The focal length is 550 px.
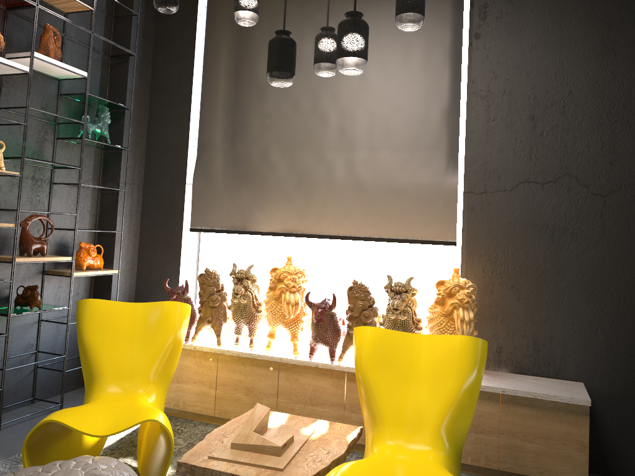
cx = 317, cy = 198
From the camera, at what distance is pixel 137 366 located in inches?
122

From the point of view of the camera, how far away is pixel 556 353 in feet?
11.0

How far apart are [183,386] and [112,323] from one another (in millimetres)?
897

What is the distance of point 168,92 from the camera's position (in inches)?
188

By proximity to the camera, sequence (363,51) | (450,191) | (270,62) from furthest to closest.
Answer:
(450,191) > (270,62) > (363,51)

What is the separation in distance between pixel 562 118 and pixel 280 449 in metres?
2.57

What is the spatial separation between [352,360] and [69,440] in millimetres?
1685

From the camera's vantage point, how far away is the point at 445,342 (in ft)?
8.51

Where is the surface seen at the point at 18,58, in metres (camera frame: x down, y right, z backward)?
(-0.93, -1.98, -3.63)

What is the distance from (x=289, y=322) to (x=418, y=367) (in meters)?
1.13

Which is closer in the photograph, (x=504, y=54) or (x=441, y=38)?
(x=504, y=54)

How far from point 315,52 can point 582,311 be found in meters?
2.24

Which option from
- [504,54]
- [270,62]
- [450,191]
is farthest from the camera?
[450,191]

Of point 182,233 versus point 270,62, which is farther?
point 182,233

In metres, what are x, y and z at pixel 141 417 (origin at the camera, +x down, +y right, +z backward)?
(1.04, -0.84, -2.61)

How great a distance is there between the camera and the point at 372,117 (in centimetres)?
413

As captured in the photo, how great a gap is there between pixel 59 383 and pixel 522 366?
11.1 ft

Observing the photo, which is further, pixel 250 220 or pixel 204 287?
pixel 250 220

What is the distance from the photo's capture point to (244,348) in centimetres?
373

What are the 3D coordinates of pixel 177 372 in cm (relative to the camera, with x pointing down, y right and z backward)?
(122, -98, -382)

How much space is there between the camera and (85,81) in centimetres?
438

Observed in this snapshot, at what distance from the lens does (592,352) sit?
330 cm

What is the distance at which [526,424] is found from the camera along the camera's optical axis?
3031 millimetres
